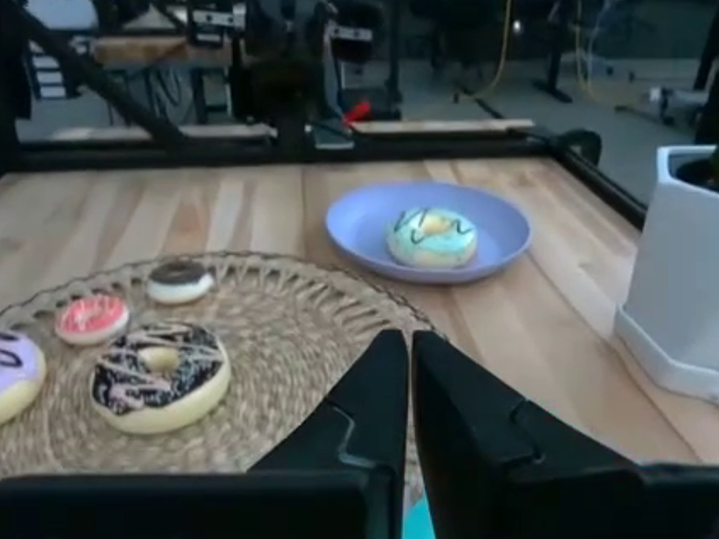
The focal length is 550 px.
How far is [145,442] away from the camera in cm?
32.3

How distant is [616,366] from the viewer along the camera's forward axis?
0.39m

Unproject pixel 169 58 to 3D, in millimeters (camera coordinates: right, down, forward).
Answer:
(-529, -587, 1533)

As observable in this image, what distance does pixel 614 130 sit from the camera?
3417 millimetres

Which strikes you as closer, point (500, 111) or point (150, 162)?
point (150, 162)

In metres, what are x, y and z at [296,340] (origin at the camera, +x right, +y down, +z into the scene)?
(-0.046, 0.052, 0.406)

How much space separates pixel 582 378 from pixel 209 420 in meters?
0.25

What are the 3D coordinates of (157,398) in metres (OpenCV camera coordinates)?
(-0.114, 0.073, 0.312)

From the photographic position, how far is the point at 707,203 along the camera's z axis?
0.31 meters

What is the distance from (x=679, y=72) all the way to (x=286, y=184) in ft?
15.67

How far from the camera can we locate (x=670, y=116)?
3675mm

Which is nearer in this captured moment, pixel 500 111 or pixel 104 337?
pixel 104 337

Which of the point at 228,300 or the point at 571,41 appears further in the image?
the point at 571,41

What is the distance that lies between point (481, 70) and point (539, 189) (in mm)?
3999

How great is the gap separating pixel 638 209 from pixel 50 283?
1.929 ft

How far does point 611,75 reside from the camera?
4.55 meters

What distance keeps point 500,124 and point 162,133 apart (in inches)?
19.76

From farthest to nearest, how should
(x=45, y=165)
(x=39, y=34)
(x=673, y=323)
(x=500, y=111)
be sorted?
(x=500, y=111) → (x=45, y=165) → (x=39, y=34) → (x=673, y=323)

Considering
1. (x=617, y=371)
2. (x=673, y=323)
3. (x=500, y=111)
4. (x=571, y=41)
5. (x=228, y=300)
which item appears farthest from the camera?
(x=571, y=41)

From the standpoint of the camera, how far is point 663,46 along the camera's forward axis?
437.4cm

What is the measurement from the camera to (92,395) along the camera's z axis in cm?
32.1

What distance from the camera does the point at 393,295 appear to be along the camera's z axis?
46.4cm

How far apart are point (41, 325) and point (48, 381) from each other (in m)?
0.07
